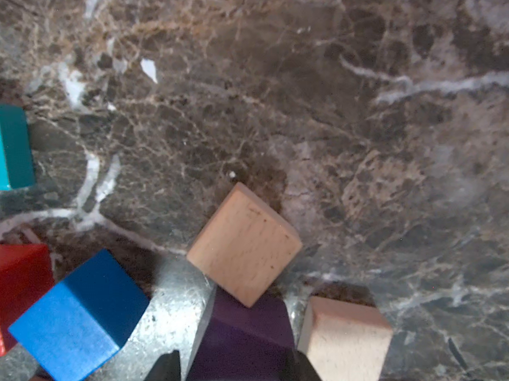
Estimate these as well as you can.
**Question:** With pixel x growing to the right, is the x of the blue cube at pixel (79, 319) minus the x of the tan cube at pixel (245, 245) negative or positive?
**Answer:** negative

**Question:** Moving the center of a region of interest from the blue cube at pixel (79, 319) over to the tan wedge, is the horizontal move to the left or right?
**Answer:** right

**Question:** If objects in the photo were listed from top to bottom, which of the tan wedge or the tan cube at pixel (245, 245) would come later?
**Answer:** the tan wedge

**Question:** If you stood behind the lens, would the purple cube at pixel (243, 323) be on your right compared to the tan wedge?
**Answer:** no

